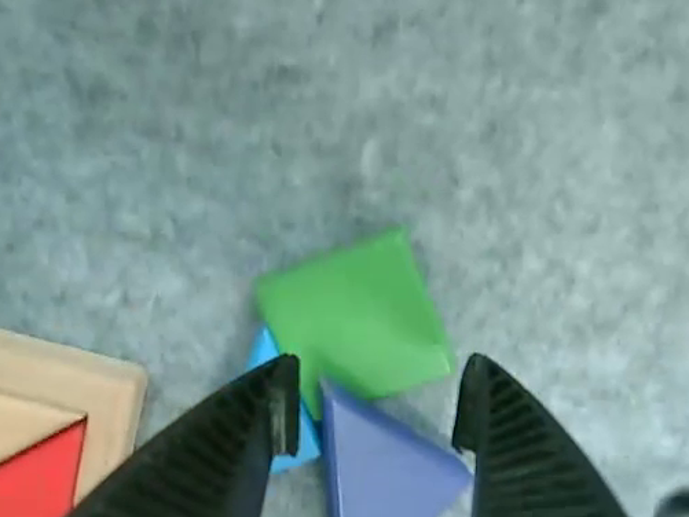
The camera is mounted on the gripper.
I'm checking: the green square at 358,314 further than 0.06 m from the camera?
yep
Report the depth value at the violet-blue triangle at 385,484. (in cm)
13.9
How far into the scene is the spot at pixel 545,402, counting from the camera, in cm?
14.6
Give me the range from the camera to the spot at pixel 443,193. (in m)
0.134
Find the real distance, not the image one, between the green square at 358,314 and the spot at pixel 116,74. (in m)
0.071
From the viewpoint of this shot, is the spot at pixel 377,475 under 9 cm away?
nope
